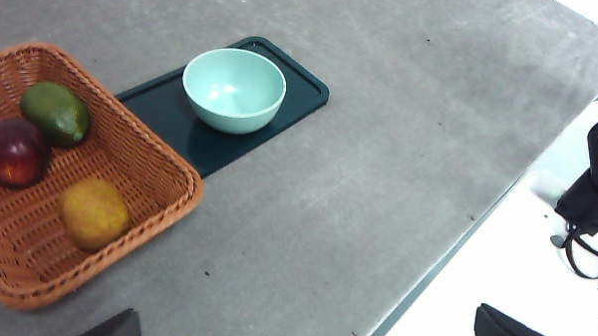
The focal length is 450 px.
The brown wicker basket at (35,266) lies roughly 38.9 cm from the fingertips.
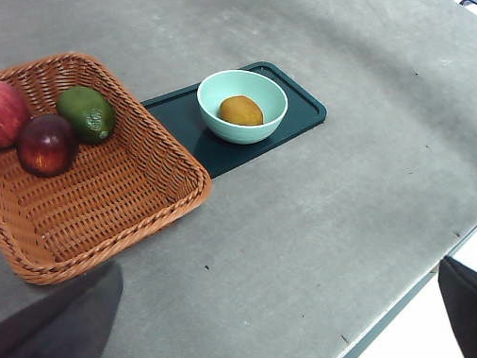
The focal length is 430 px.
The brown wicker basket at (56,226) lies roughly 40.0 cm from the fingertips.
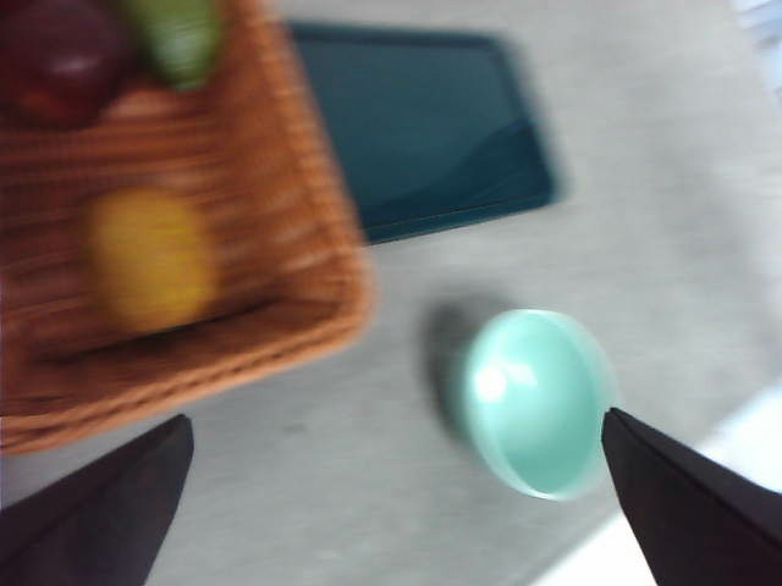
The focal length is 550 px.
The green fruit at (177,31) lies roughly 25.8 cm from the fingertips.
